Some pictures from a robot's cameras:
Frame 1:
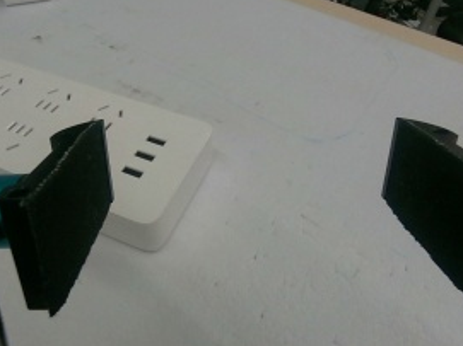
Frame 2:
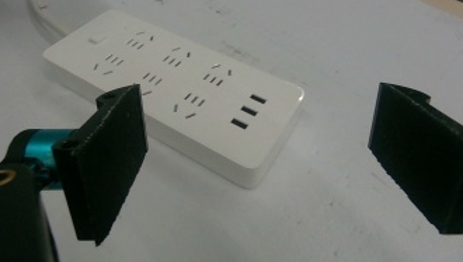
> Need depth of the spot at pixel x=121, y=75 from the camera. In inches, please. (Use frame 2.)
9.7 inches
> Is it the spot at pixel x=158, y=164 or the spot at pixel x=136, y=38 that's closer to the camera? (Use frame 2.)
The spot at pixel x=158, y=164
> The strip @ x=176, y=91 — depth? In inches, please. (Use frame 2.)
9.3 inches
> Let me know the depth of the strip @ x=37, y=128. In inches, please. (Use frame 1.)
9.0 inches
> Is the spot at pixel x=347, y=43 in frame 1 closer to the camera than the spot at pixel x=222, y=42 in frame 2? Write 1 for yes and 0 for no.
0
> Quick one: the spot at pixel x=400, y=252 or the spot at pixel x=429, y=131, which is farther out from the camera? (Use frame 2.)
The spot at pixel x=400, y=252
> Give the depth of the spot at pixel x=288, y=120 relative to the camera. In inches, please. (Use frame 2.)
8.7 inches
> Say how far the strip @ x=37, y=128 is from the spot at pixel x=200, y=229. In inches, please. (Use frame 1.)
4.8 inches
